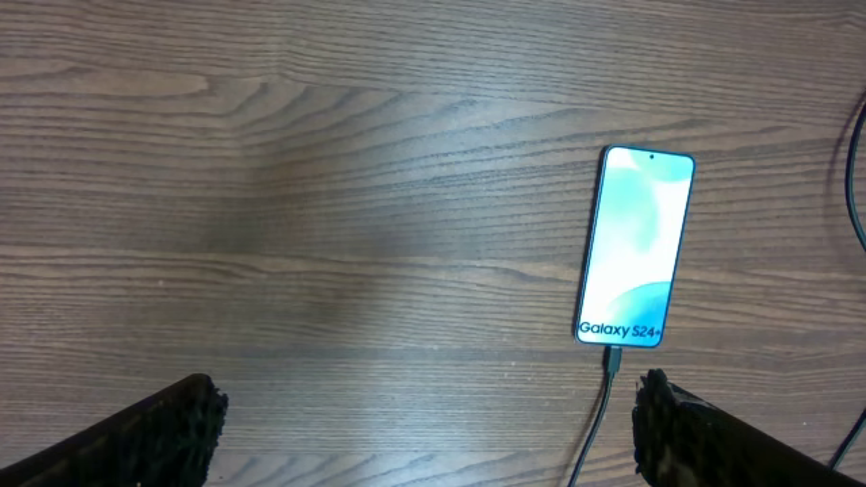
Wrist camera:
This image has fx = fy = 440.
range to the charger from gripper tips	31.0 cm.
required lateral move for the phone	Right.
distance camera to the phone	34.5 cm.
